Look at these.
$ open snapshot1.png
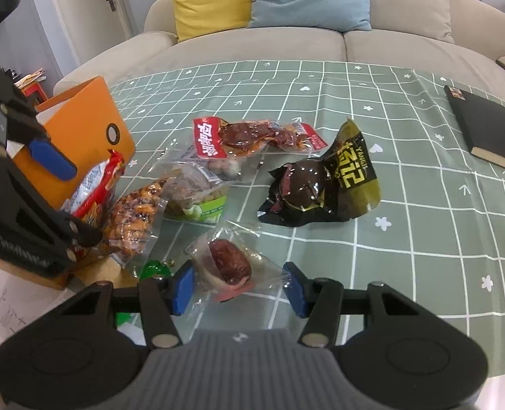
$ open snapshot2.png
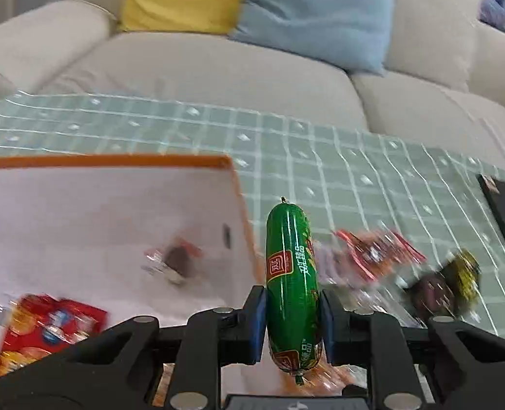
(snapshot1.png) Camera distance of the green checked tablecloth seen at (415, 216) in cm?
18.0
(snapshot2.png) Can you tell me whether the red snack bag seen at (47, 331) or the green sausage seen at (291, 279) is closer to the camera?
green sausage
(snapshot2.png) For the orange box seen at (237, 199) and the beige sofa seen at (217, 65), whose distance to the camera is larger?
beige sofa
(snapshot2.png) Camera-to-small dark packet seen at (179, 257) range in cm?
33.1
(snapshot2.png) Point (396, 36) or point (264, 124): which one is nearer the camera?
point (264, 124)
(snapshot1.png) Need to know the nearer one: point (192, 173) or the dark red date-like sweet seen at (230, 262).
dark red date-like sweet seen at (230, 262)
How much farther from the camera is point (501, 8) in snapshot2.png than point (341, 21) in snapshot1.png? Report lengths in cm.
41.1
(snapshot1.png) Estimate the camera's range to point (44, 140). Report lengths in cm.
13.1
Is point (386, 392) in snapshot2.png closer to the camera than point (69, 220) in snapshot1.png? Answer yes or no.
Yes.
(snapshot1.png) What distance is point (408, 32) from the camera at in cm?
61.4
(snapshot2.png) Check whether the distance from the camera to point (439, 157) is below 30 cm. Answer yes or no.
No.
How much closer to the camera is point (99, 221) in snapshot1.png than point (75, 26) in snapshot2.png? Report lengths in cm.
67.2
